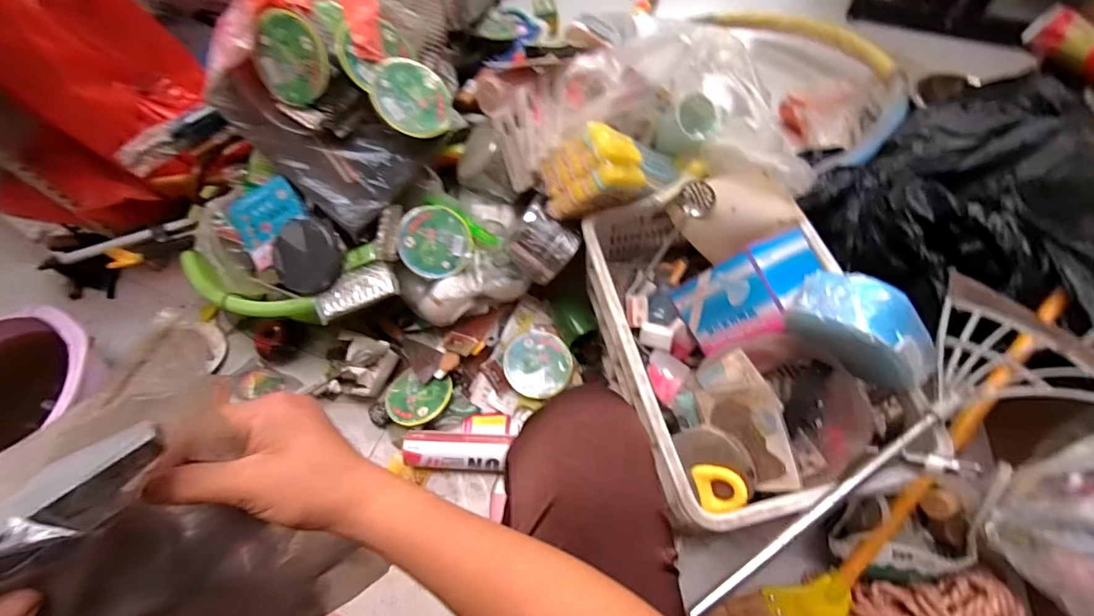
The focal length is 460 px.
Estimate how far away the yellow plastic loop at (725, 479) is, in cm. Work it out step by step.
Edge pixels: (695, 488), (748, 488)
True span ≈ 7.4 cm
Span in the image = 748 - 695 = 53 px
Depth = focal length × true span / span in the image = 460 × 7.4 / 53 = 64.2 cm
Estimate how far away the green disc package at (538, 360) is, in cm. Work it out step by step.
Edge pixels: (500, 364), (574, 364)
True span ≈ 15.1 cm
Span in the image = 574 - 500 = 74 px
Depth = focal length × true span / span in the image = 460 × 15.1 / 74 = 93.9 cm
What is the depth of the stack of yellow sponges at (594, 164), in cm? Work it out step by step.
Edge pixels: (541, 172), (645, 173)
True span ≈ 18.2 cm
Span in the image = √((645 - 541)² + (173 - 172)²) = 104 px
Depth = focal length × true span / span in the image = 460 × 18.2 / 104 = 80.5 cm
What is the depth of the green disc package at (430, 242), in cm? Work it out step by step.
Edge pixels: (397, 242), (473, 242)
True span ≈ 15.0 cm
Span in the image = 473 - 397 = 76 px
Depth = focal length × true span / span in the image = 460 × 15.0 / 76 = 90.8 cm
